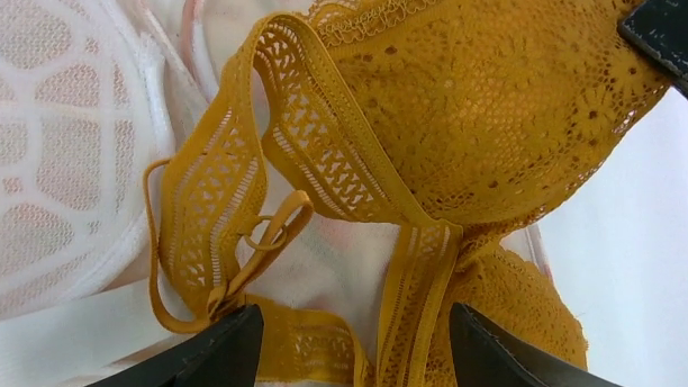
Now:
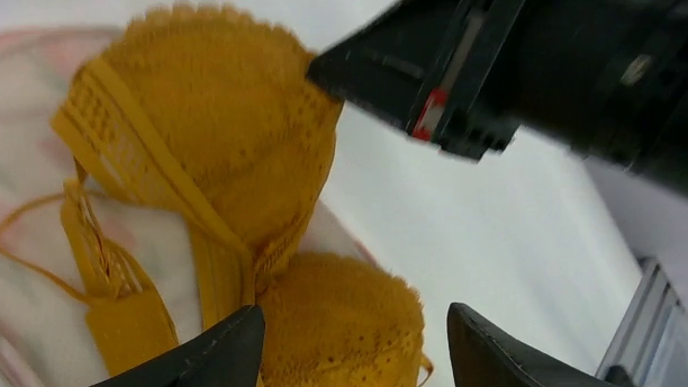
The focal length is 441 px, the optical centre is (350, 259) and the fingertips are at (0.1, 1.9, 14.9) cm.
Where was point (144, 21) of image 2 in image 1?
out of view
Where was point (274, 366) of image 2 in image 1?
[445, 359]
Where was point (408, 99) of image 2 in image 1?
out of view
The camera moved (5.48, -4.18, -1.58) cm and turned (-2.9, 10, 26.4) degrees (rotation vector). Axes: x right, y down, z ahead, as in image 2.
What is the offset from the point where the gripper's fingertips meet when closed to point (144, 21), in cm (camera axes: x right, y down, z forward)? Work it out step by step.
Match in image 1: out of view, so can't triangulate
Depth ≈ 18.6 cm
Right of the camera ≈ -8.8 cm
Down from the camera ≈ -10.2 cm
Offset = (right, down, depth) − fingertips = (-8.8, -10.2, 18.6) − (0.1, 1.9, 14.9) = (-8.9, -12.1, 3.7) cm
Would the fingertips close on that exact spot? no
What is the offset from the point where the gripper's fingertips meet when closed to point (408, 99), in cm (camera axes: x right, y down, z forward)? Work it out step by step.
Match in image 1: out of view, so can't triangulate
Depth ≈ 19.0 cm
Right of the camera = (x − centre x) × depth ÷ focal length = (408 − 350) × 19.0 ÷ 441 = 2.5 cm
Down from the camera = (y − centre y) × depth ÷ focal length = (99 − 259) × 19.0 ÷ 441 = -6.9 cm
Offset = (right, down, depth) − fingertips = (2.5, -6.9, 19.0) − (0.1, 1.9, 14.9) = (2.4, -8.8, 4.1) cm
Would the fingertips close on that exact spot? no
